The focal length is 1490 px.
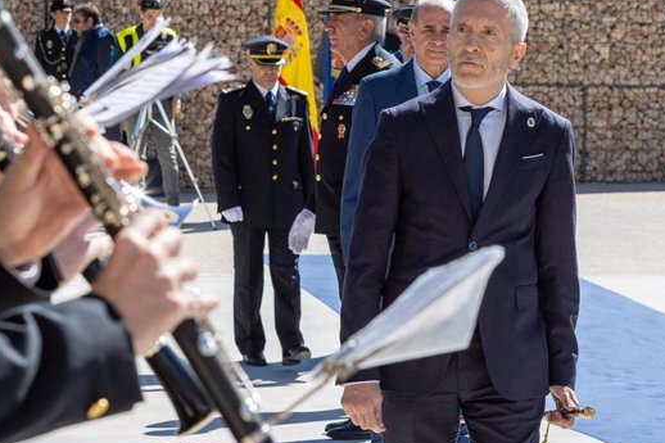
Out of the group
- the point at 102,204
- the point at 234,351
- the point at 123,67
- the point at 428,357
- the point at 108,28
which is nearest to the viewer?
the point at 102,204

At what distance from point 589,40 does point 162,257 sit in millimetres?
16987

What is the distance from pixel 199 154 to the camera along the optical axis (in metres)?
17.5

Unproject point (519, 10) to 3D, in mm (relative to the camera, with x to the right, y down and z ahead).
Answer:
(515, -580, 4113)

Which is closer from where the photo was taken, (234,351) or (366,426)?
(366,426)

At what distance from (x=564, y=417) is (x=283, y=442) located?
8.65ft

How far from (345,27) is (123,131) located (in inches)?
321

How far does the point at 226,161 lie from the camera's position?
8456 millimetres

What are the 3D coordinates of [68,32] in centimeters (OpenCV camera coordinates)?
(-279, -200, 1593)

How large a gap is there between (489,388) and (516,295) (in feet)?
0.83

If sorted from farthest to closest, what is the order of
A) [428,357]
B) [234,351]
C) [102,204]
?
[234,351] → [428,357] → [102,204]

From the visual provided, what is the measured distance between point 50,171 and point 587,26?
55.3 feet

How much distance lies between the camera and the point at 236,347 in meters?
8.48

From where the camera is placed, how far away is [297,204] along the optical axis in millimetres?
8332

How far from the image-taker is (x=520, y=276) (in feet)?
12.9

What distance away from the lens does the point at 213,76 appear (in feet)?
7.21

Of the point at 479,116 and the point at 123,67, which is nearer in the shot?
the point at 123,67

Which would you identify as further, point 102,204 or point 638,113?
point 638,113

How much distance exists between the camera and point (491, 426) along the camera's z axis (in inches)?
155

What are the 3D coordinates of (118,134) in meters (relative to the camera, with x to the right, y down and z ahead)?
(-2.25, -0.92, 15.81)

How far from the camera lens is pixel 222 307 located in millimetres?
9674

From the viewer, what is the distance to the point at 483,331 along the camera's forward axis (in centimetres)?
390

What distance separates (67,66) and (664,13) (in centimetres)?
734
